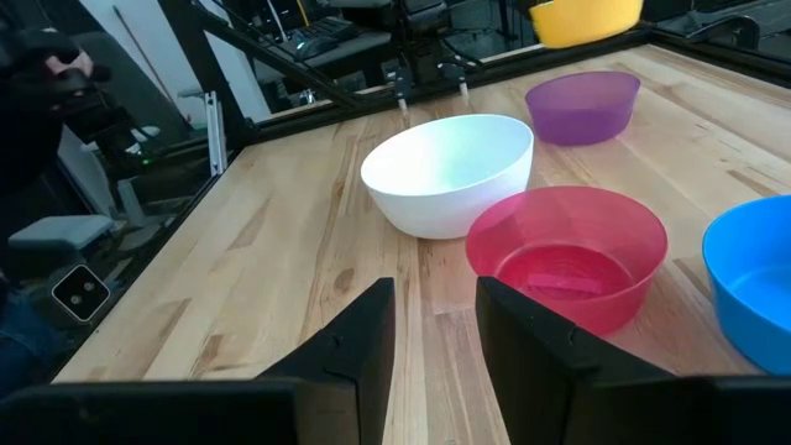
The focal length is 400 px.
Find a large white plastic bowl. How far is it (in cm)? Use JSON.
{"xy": [451, 166], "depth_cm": 43.0}
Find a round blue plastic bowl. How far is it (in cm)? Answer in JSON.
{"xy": [748, 235], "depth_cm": 23.5}
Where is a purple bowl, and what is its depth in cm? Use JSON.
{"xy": [581, 122], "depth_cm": 41.2}
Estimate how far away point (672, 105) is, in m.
0.46
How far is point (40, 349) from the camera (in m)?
0.35
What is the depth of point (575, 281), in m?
0.27
